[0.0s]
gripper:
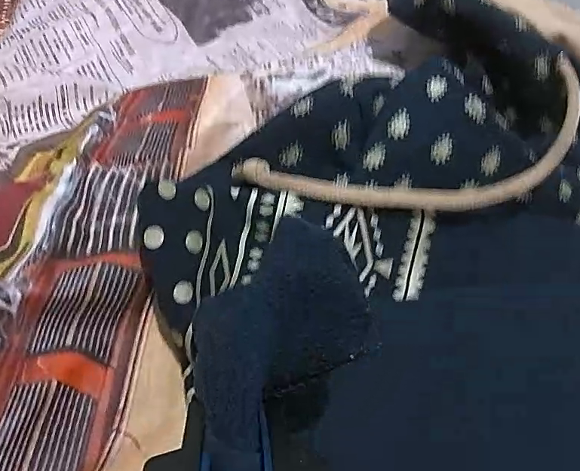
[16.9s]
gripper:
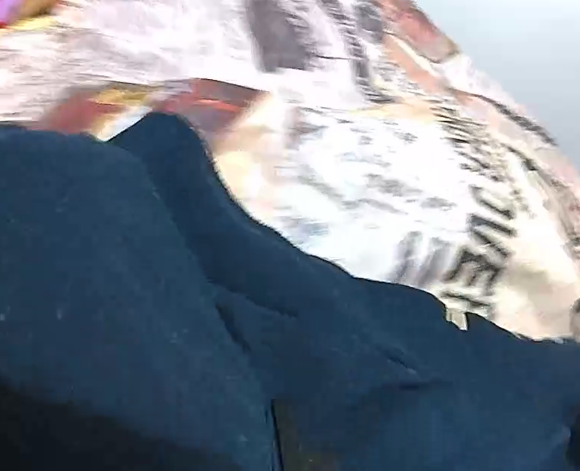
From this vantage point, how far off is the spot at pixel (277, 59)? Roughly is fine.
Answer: 45 centimetres
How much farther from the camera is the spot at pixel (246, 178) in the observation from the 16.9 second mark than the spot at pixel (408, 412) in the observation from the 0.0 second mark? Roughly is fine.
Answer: 16 centimetres
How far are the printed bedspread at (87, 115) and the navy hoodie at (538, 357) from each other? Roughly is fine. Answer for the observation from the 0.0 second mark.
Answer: 26 centimetres
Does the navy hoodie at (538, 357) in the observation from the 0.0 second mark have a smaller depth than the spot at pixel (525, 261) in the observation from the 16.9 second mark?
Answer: yep
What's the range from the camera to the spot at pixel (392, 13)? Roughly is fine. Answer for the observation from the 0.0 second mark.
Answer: 25 centimetres
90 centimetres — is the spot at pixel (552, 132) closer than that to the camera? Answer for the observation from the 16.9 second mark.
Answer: nope
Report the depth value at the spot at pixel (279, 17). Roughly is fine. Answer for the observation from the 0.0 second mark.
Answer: 35 centimetres
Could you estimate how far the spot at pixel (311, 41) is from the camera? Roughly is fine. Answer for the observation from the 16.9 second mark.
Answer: 48 centimetres
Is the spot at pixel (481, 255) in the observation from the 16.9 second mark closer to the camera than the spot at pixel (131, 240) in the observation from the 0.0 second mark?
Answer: nope
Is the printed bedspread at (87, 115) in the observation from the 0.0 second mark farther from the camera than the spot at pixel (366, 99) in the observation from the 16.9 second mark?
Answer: nope
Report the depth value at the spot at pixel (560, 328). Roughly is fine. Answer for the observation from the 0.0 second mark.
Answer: 18 centimetres
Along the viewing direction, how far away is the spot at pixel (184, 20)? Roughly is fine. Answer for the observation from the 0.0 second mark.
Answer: 34 centimetres
